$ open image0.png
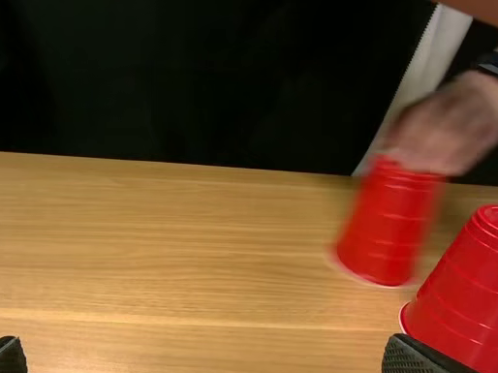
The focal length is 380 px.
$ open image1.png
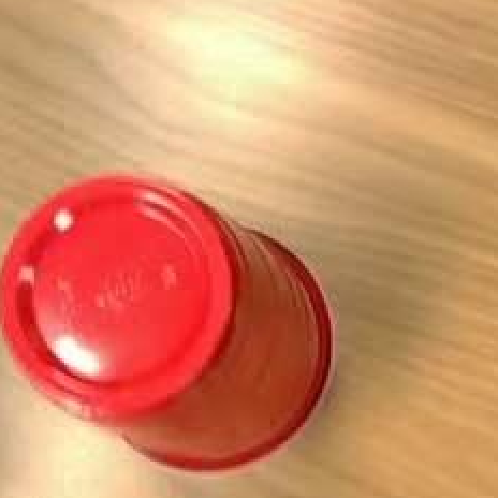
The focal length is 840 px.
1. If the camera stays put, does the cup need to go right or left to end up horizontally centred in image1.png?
right
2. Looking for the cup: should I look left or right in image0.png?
right
